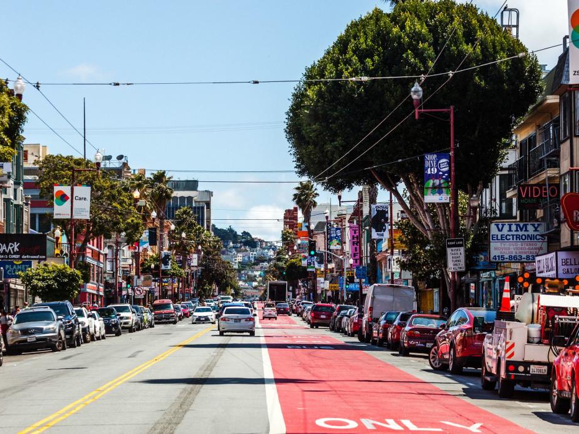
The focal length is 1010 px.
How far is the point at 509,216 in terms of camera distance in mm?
49919

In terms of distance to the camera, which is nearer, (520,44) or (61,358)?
(61,358)

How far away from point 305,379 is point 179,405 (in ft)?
22.1

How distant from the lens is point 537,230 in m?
39.2

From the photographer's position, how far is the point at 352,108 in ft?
141

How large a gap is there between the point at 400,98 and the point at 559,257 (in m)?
10.5

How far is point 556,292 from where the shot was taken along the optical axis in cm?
2022

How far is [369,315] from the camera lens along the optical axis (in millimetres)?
47075

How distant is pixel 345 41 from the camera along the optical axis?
44.1 metres

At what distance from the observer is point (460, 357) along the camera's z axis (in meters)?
25.0

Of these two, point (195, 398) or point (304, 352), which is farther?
point (304, 352)

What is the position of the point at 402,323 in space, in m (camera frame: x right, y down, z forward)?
(4.18, 3.94, 37.40)

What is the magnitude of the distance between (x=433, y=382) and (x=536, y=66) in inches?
950

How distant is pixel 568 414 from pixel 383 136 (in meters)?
26.7

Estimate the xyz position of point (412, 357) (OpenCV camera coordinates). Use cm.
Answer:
(416, 478, 3439)

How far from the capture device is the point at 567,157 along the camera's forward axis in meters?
37.7

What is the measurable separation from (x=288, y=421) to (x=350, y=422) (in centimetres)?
86

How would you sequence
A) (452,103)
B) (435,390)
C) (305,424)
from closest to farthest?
(305,424) < (435,390) < (452,103)

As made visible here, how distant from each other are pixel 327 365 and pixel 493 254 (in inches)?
484

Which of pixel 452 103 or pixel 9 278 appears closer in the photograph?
pixel 452 103

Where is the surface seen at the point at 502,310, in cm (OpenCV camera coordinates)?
(440, 193, 2105)

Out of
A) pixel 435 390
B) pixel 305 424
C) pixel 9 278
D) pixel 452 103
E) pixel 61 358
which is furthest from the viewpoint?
pixel 9 278

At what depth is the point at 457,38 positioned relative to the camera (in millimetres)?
42235
